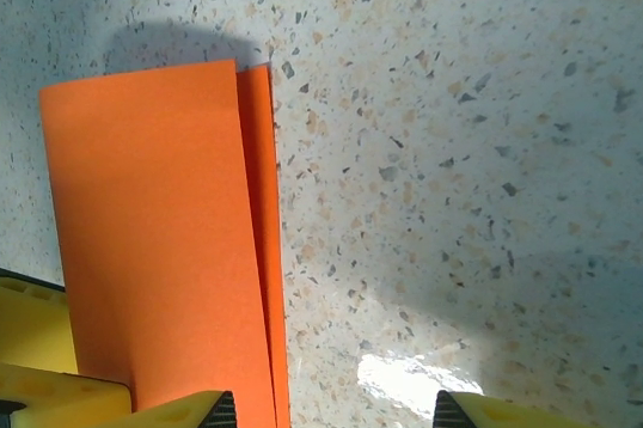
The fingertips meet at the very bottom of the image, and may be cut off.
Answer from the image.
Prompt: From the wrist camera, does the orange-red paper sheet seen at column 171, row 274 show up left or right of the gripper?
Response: I'm going with left.

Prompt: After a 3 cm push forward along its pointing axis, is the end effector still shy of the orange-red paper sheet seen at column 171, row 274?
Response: yes

